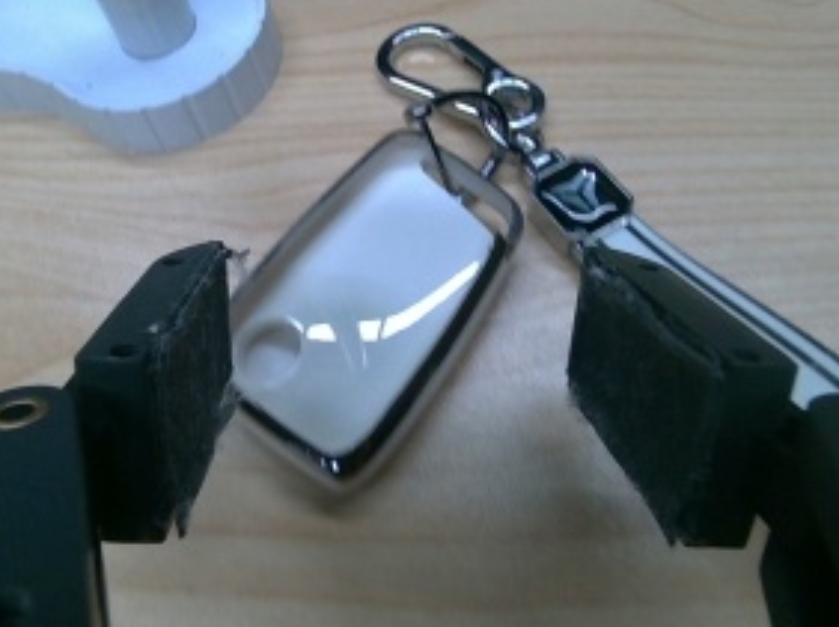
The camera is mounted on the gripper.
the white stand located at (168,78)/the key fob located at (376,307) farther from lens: the white stand
